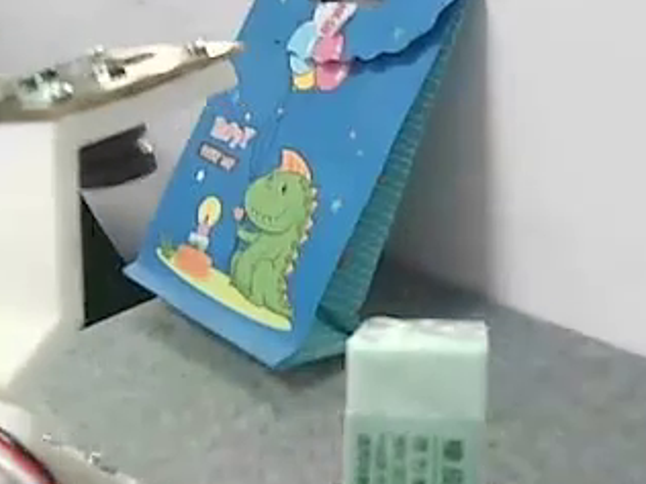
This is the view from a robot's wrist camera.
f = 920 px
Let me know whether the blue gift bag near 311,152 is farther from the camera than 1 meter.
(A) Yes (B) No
(B)
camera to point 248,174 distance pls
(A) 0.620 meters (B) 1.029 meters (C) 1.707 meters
(A)
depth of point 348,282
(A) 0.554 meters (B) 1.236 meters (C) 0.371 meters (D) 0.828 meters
(A)
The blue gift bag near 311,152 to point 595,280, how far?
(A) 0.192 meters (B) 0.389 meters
(A)
